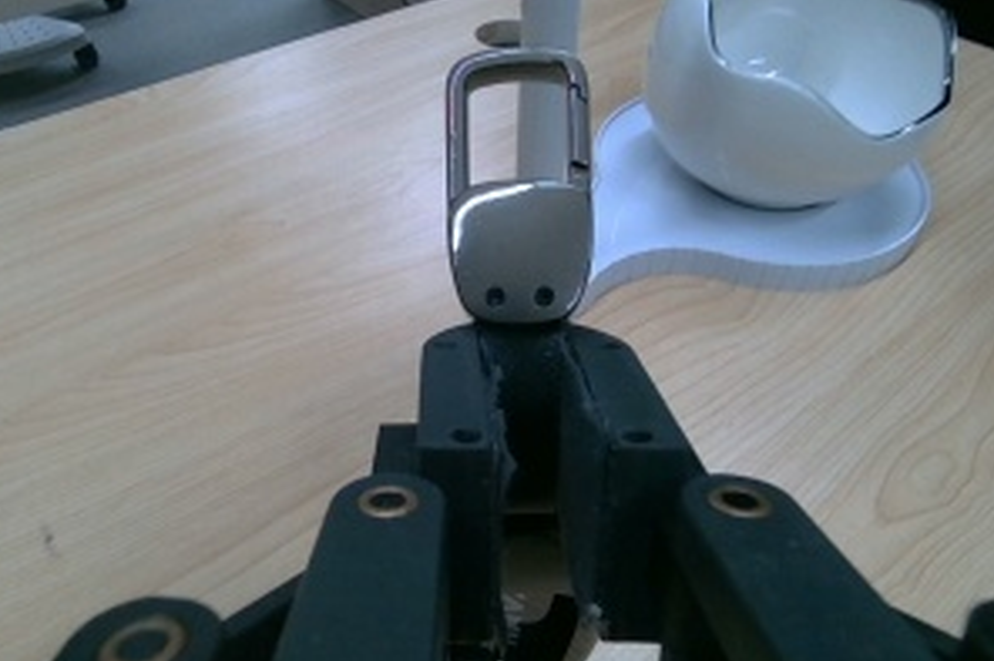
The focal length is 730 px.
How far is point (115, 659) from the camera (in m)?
0.056
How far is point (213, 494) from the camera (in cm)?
26.3
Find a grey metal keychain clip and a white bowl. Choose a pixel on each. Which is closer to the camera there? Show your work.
Grey metal keychain clip: at (518, 219), depth ≈ 10.6 cm
White bowl: at (800, 55), depth ≈ 37.5 cm
Compare the depths: 10.6 < 37.5
Closer: grey metal keychain clip
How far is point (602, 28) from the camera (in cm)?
52.9
